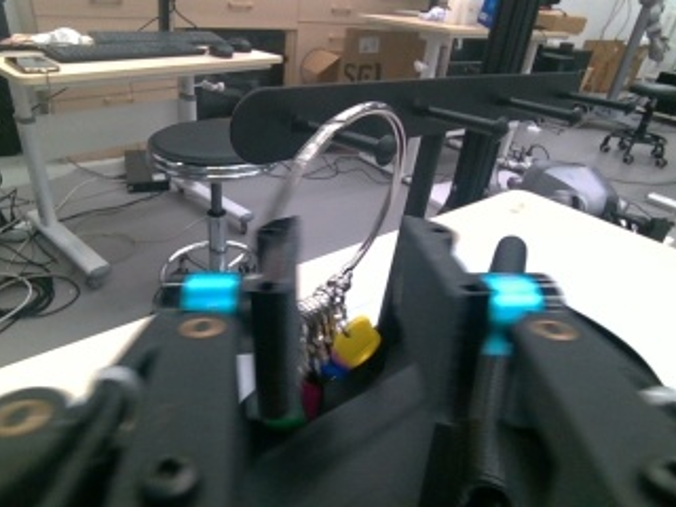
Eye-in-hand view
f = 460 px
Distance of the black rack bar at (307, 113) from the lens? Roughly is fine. 0.16 metres
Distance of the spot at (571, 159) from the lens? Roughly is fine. 2.89 metres
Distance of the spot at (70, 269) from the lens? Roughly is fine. 1.42 metres
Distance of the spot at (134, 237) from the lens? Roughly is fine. 1.63 metres
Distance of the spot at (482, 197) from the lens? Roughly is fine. 1.43 metres
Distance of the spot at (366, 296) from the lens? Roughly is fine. 0.40 metres
